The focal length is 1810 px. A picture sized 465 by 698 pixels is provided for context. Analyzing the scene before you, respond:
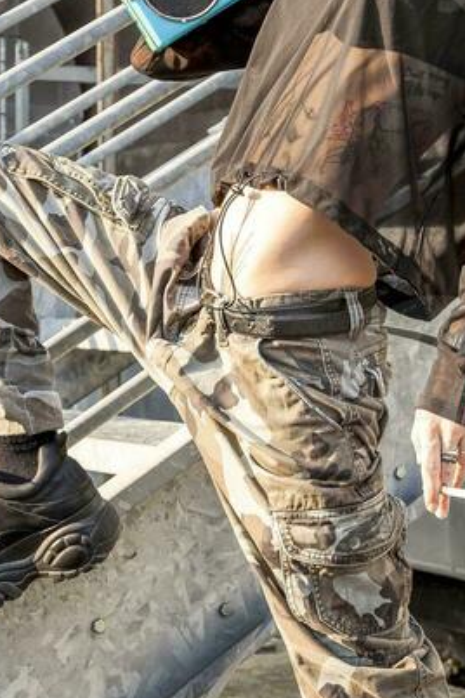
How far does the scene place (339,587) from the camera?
269cm

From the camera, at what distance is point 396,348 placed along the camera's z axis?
356 centimetres

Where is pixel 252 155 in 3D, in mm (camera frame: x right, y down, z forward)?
(30, -287, 2696)

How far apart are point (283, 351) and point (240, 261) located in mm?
152

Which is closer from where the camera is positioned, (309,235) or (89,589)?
(309,235)

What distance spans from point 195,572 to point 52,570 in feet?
1.31

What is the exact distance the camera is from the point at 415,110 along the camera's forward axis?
2.61 meters

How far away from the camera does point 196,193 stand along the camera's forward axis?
168 inches

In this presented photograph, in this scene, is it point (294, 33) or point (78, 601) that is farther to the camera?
point (78, 601)

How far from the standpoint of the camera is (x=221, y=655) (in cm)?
336

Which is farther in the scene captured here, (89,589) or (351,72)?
(89,589)

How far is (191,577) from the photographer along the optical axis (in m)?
3.34

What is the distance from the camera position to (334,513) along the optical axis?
2.68 meters

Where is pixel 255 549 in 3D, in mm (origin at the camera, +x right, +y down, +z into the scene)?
(36, 308, 2772)

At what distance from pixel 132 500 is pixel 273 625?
35 cm

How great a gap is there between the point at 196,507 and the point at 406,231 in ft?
2.98

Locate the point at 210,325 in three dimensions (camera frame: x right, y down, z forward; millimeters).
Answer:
(-34, -36, 2829)

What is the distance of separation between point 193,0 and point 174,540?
3.36 ft

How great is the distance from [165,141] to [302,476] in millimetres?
4468

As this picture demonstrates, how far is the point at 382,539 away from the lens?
2.72 m

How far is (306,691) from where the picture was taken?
276 cm
